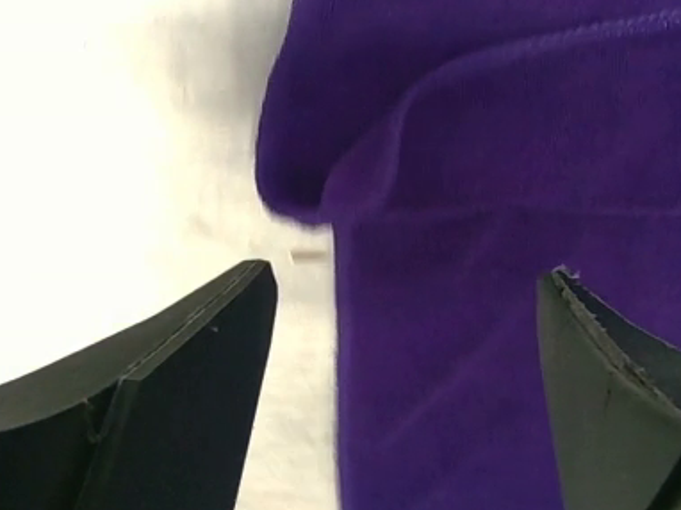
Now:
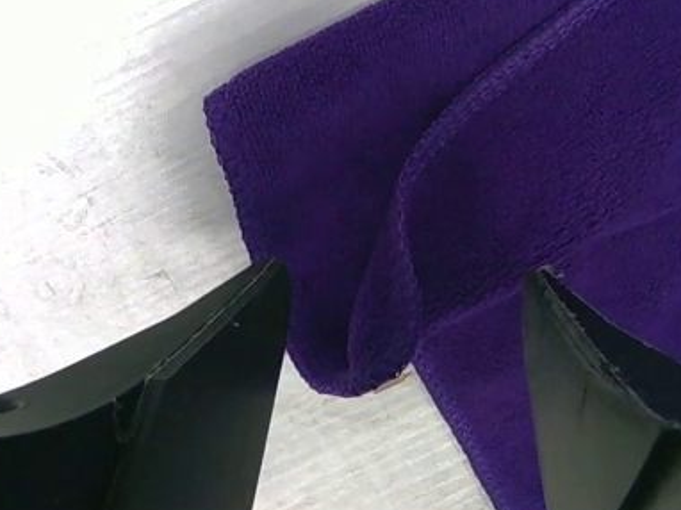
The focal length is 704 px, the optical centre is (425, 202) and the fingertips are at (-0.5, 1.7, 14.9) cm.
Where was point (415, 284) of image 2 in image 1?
[393, 174]
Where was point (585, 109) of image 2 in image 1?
[556, 105]
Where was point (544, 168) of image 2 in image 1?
[511, 132]
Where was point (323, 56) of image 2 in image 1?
out of view
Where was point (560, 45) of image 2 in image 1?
[560, 50]
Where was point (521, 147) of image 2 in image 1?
[501, 109]
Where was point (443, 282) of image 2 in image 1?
[406, 184]
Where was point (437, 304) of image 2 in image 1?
[397, 199]
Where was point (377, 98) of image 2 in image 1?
[420, 21]
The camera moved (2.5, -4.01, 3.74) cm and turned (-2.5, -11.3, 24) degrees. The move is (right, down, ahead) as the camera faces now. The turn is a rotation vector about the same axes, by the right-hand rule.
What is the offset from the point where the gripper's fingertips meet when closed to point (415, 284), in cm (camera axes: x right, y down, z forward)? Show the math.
Match in image 1: (393, 174)
Lens distortion: small
Without the rotation = (393, 174) rotated by (2.5, 11.3, -24) degrees = (513, 130)
Parallax in y = 130 − 284 = -154 px
Pixels from centre = 130 − 202 = -72 px
Depth = (focal length × move down − pixels from centre × move ahead) / parallax = (704 × (-4.01) − (-72) × 3.74) / (-154) = (-2823.04 − (-269.28)) / (-154) = -2553.76 / (-154) = 16.6 cm
Right of the camera = (x − centre x) × depth / focal length = (415 − 425) × 16.6 / 704 = -0.2 cm
Down from the camera = (y − centre y) × depth / focal length = (284 − 202) × 16.6 / 704 = 1.9 cm
From the fingertips = (right, down, depth) − fingertips = (-0.2, 1.9, 16.6) − (-0.5, 1.7, 14.9) = (0.3, 0.2, 1.7) cm
Would closing now pinch that exact spot? maybe
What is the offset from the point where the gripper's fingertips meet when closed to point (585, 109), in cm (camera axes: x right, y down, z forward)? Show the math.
Match in image 1: (556, 105)
Lens distortion: small
Without the rotation = (556, 105) rotated by (2.5, 11.3, -24) degrees = (643, -9)
Parallax in y = -9 − 109 = -118 px
Pixels from centre = -9 − 202 = -211 px
Depth = (focal length × move down − pixels from centre × move ahead) / parallax = (704 × (-4.01) − (-211) × 3.74) / (-118) = (-2823.04 − (-789.14)) / (-118) = -2033.9 / (-118) = 17.2 cm
Right of the camera = (x − centre x) × depth / focal length = (585 − 425) × 17.2 / 704 = 3.9 cm
Down from the camera = (y − centre y) × depth / focal length = (109 − 202) × 17.2 / 704 = -2.3 cm
From the fingertips = (right, down, depth) − fingertips = (3.9, -2.3, 17.2) − (-0.5, 1.7, 14.9) = (4.4, -4.0, 2.3) cm
Would closing now pinch that exact spot? no
